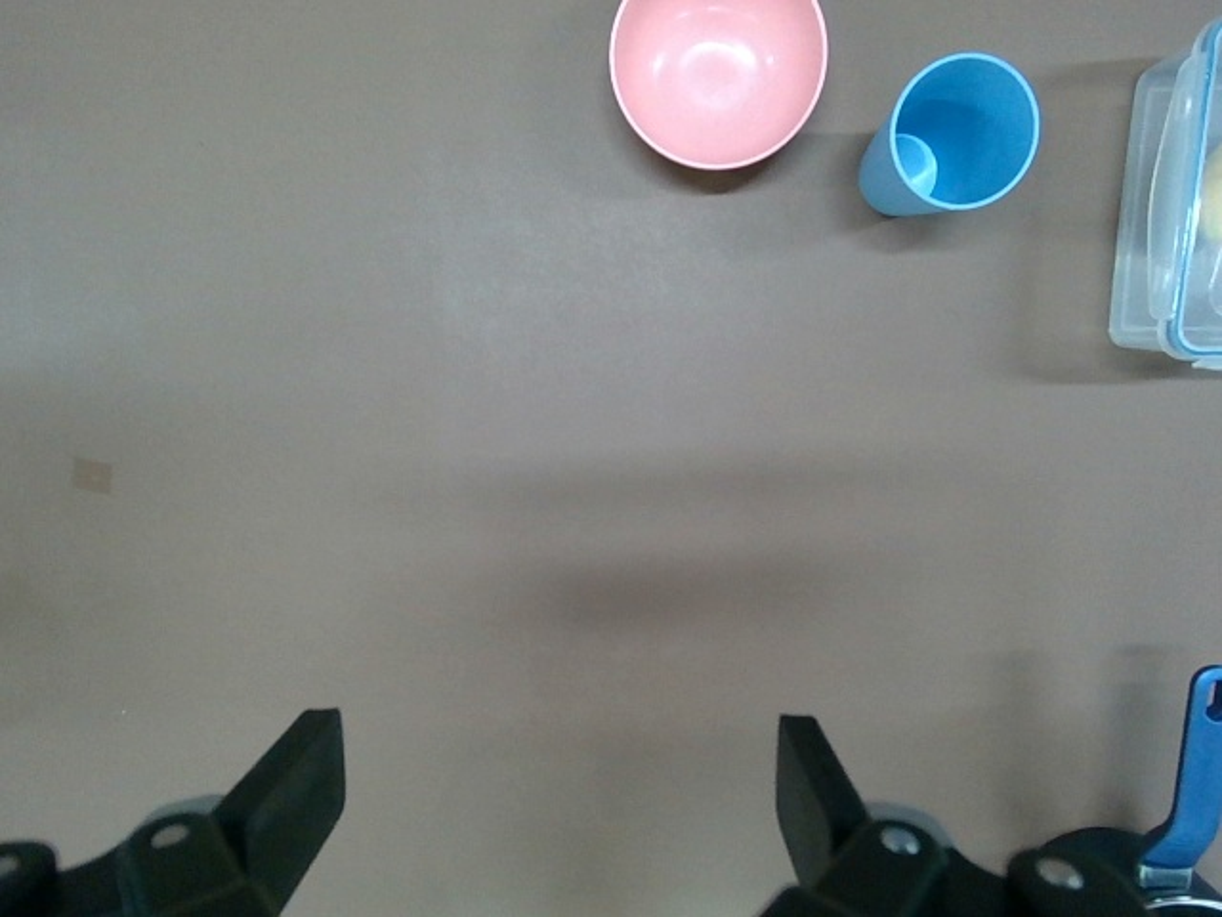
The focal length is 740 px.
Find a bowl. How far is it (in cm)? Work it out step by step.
Location: (715, 77)
Edges: (613, 85), (821, 85)
Apparent size = 821 − 613 = 208 px
Real size ≈ 13.2 cm
Depth = focal length × real size / apparent size = 740 × 13.2 / 208 = 47.0 cm
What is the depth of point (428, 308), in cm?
53.4
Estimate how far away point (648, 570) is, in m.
0.560
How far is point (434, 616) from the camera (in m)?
0.569
